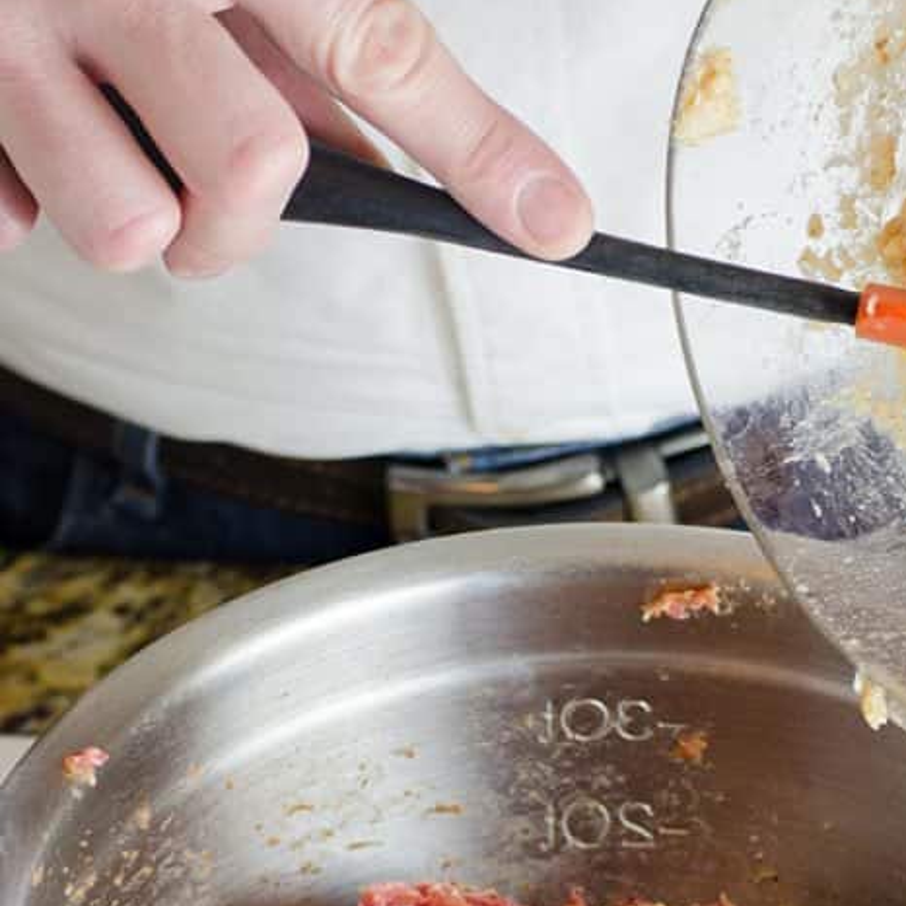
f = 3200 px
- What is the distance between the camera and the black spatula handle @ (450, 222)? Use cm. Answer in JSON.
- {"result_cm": 55.6}
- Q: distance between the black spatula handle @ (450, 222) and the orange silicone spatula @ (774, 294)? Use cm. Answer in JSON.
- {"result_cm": 5.8}
